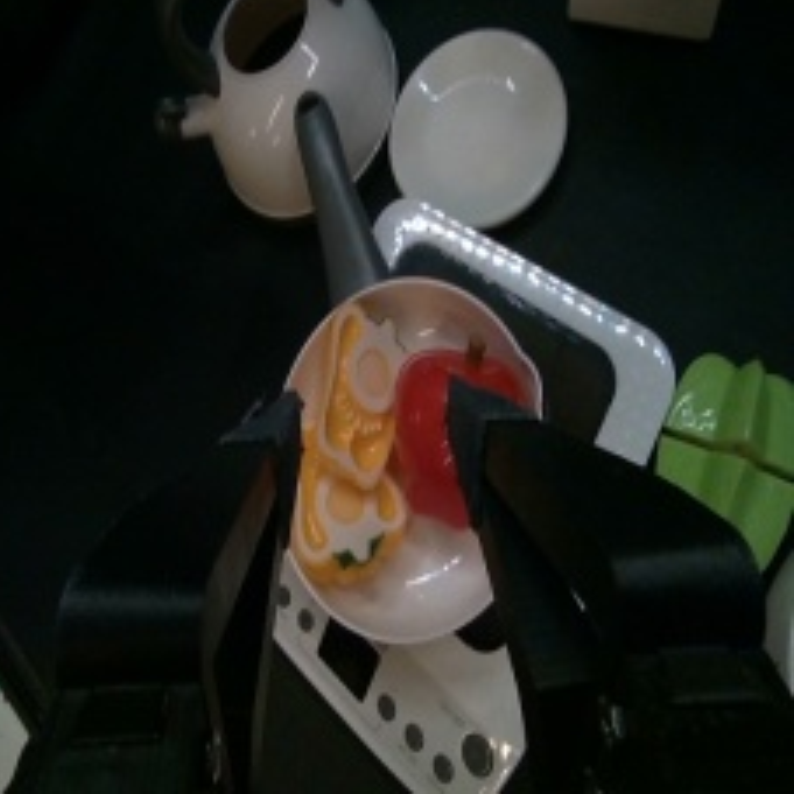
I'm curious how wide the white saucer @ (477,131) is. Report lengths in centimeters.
Approximately 9.8 cm.
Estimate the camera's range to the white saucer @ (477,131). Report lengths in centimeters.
Somewhere near 32.2 cm.
